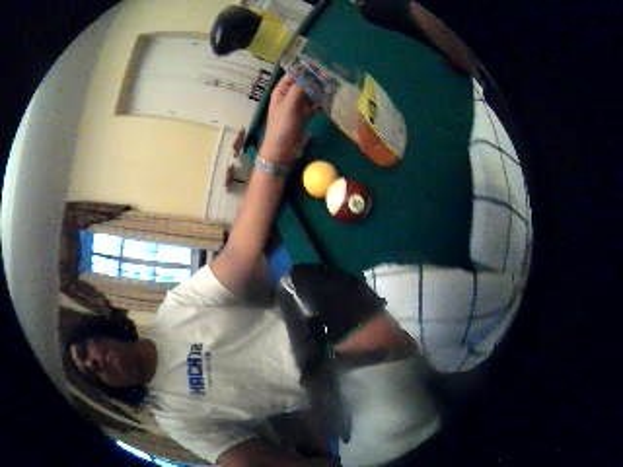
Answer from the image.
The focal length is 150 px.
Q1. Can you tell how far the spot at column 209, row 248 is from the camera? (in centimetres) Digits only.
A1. 216.2

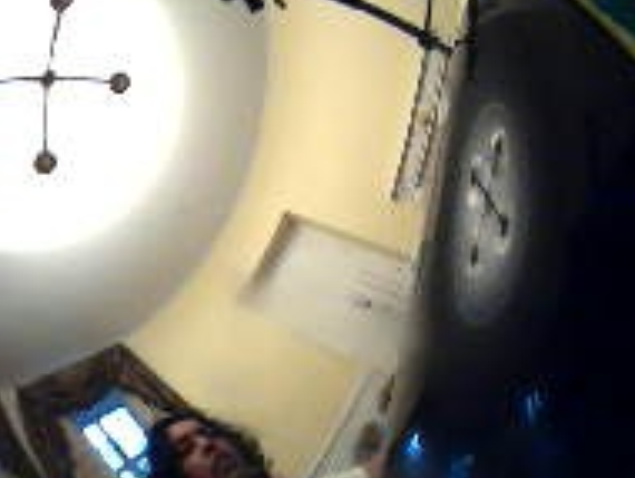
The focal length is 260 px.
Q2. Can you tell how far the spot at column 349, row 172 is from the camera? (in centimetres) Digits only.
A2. 347.6

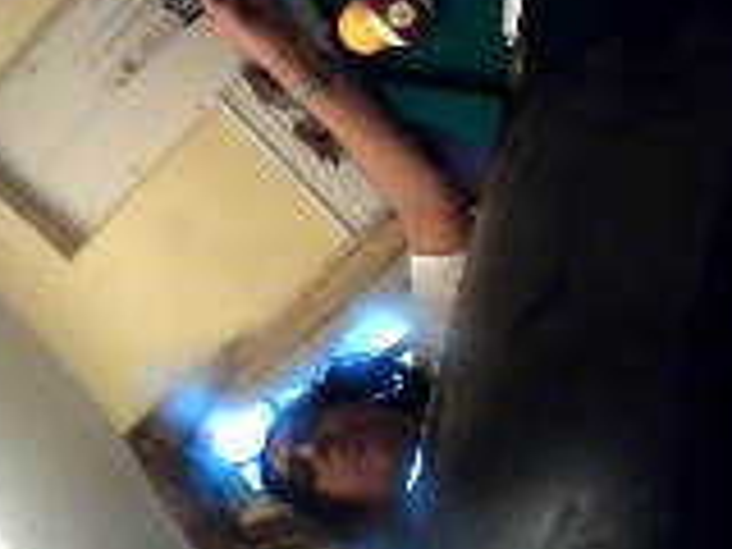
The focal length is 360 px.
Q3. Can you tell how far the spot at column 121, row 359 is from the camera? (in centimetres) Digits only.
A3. 265.9

